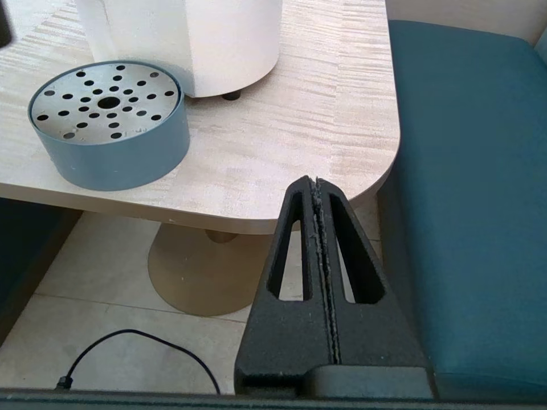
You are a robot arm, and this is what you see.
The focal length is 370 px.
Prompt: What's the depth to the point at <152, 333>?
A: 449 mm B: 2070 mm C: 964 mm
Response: C

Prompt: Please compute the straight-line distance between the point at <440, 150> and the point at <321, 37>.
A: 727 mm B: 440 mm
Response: B

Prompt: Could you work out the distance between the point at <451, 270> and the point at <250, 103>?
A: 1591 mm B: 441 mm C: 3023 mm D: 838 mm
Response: B

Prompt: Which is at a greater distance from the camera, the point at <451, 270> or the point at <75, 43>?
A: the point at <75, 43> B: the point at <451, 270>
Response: B

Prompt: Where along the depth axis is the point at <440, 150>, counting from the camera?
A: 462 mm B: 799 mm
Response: B

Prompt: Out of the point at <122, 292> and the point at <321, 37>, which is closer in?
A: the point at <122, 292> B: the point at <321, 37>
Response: B

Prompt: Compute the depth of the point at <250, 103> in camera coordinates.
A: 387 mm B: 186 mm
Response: A

